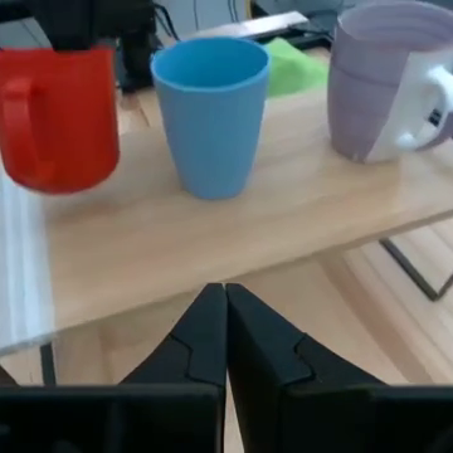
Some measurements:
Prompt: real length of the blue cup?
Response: approx. 4.6 inches

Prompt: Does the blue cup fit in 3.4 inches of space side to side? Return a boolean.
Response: true

